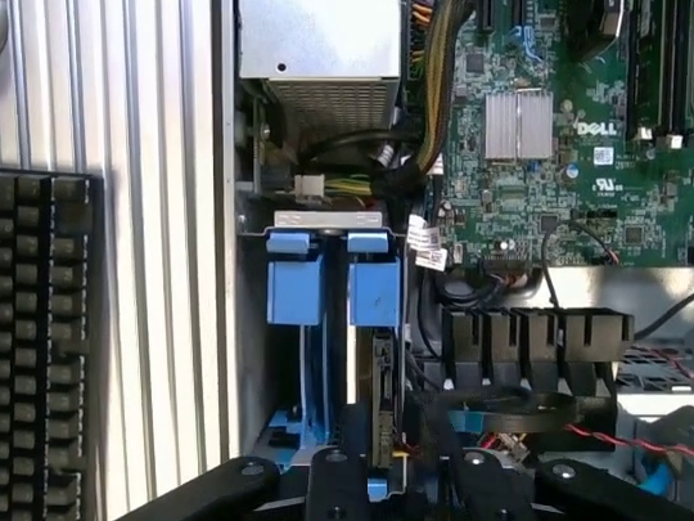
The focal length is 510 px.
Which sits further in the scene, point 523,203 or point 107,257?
point 107,257

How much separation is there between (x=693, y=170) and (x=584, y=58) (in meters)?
0.115

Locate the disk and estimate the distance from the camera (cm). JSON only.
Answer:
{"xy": [375, 296], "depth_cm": 21.1}

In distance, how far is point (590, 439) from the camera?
0.872 feet

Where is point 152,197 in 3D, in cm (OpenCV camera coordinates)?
(-14.4, -4.7, 37.6)

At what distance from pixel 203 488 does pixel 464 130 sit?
299 millimetres

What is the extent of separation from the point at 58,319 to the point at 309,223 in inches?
9.39

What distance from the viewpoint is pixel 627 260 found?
34.3 cm

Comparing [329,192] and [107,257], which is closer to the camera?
[329,192]

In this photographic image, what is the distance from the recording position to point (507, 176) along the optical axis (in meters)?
0.341

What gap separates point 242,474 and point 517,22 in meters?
0.332

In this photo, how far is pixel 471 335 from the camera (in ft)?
0.901

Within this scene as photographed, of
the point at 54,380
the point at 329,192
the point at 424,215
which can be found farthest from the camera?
the point at 54,380

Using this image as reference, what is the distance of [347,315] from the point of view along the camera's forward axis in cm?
21.8

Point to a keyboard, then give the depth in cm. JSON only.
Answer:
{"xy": [12, 373], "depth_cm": 35.3}

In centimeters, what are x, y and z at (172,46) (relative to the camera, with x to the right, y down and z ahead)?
(-12.6, -15.5, 36.8)

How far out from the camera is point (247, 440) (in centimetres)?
22.1

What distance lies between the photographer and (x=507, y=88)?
33.7 centimetres

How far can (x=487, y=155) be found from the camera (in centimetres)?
33.1
